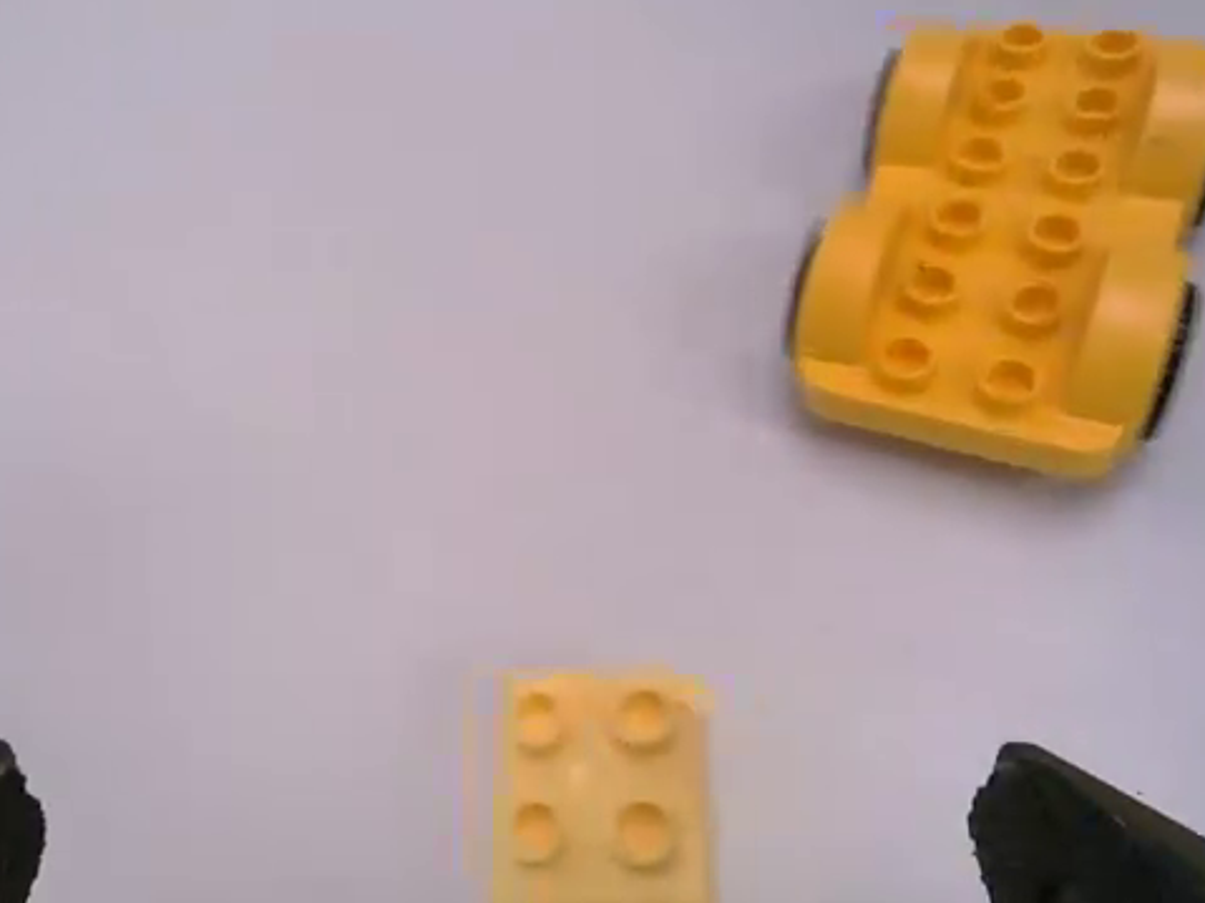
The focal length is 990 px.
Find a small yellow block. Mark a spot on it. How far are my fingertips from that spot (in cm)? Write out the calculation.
Where the fingertips would meet: pixel (499, 798), depth: about 9.5 cm
Small yellow block: pixel (605, 853), depth: about 12.9 cm
Forward = object depth - fingertip depth = 12.9 - 9.5 = 3.4 cm
Right of the fingertips: about 1.4 cm
Down from the fingertips: about 2.0 cm
Straight-line distance = sqrt(forward^2 + right^2 + down^2) = sqrt(3.4^2 + 1.4^2 + 2.0^2) = 4.2 cm
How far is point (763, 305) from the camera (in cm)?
20.5
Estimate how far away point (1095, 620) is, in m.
0.156
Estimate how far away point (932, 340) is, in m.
0.166
